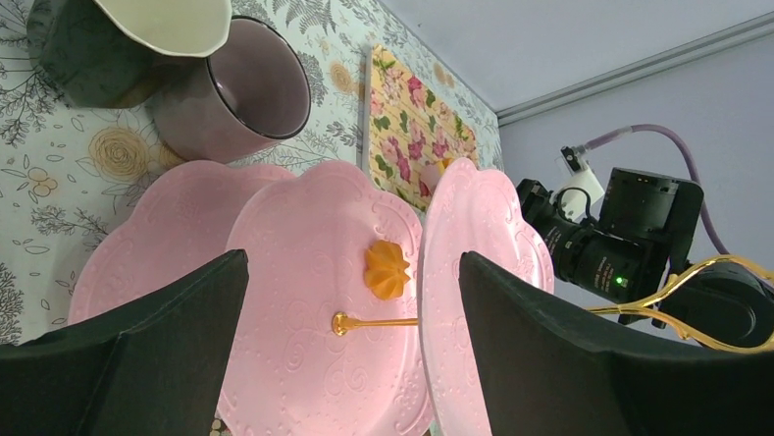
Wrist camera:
Q: If someone who confuses left with right were asked to point at the object on the left here, which would they point at, the mauve mug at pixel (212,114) or the flower-shaped orange sweet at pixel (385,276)?
A: the flower-shaped orange sweet
Q: If I put my fingers on the left side of the flower-shaped orange sweet, from the camera's view, are they between the flower-shaped orange sweet and the mauve mug?
A: yes
